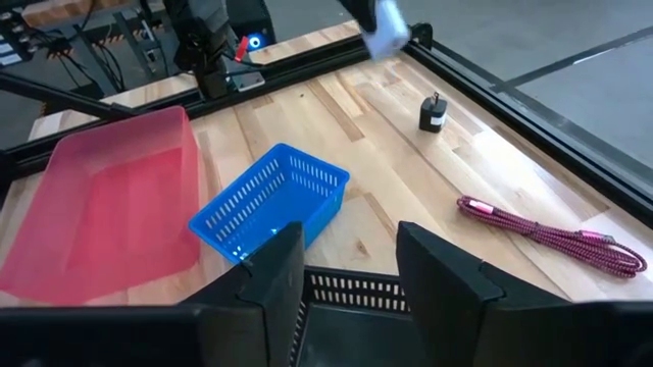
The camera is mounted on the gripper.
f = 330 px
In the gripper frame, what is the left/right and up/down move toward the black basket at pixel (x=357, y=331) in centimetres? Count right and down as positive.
(2, 18)
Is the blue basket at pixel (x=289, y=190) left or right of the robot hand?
left
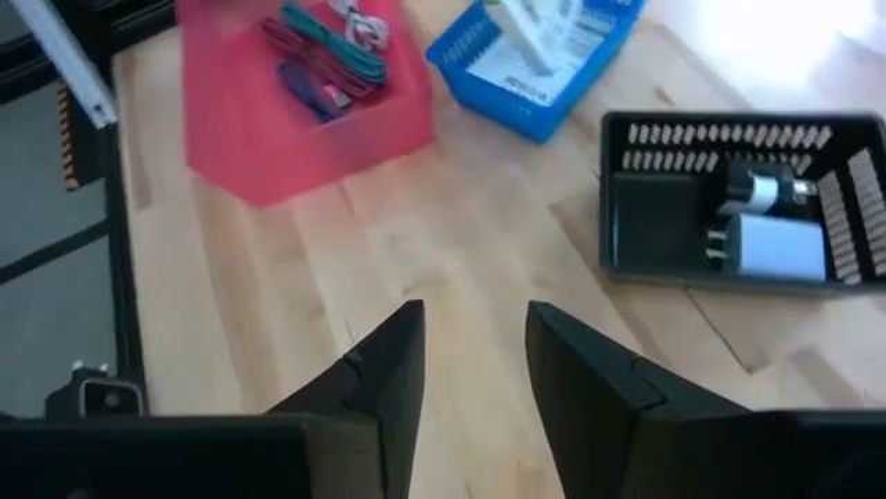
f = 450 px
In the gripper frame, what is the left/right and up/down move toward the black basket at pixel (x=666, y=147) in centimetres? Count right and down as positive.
(14, -1)
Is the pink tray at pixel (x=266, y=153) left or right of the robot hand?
left
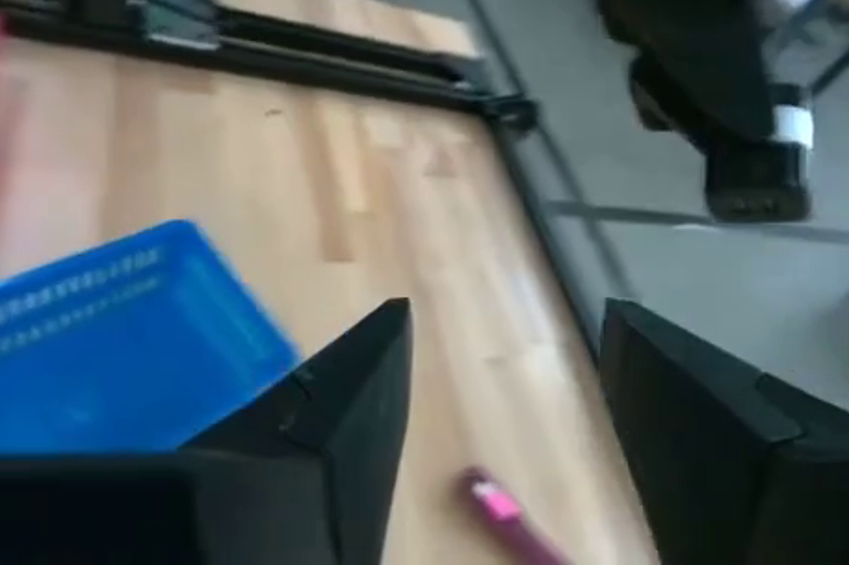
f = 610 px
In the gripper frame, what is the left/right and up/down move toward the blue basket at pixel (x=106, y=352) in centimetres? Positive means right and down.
(-21, 13)
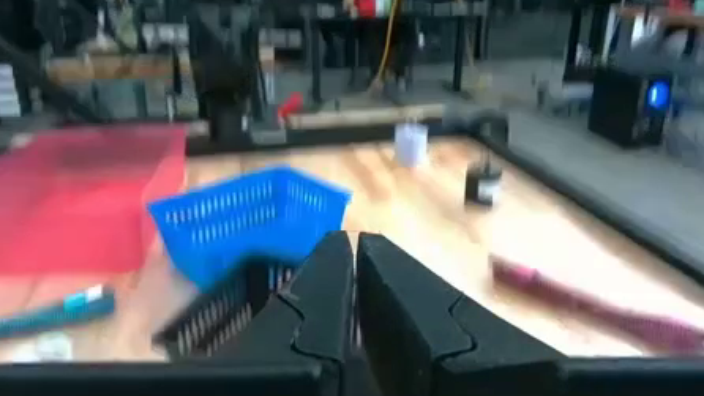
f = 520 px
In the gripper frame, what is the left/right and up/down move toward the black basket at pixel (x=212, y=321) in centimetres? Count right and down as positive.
(-7, 15)
